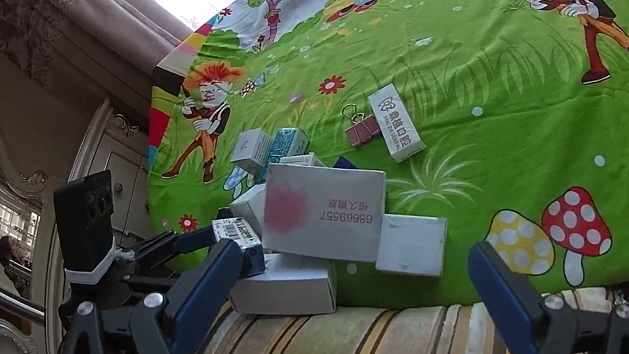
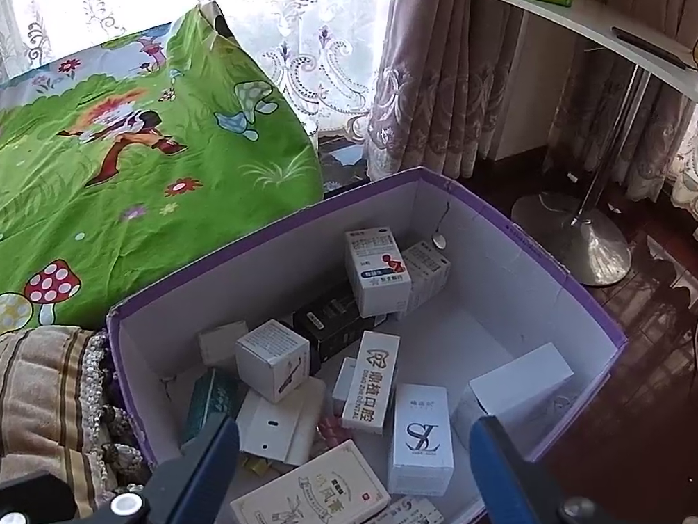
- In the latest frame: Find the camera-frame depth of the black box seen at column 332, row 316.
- 36.5 cm
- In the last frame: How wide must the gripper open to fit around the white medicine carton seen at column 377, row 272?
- 4.7 cm
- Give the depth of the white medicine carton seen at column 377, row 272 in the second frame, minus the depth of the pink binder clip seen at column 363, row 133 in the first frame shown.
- 6.0 cm
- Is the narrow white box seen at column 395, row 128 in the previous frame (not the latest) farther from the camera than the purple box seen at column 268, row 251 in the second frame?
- No
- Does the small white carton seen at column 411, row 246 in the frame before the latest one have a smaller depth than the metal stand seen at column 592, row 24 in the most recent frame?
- Yes
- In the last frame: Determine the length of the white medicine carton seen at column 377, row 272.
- 7.7 cm
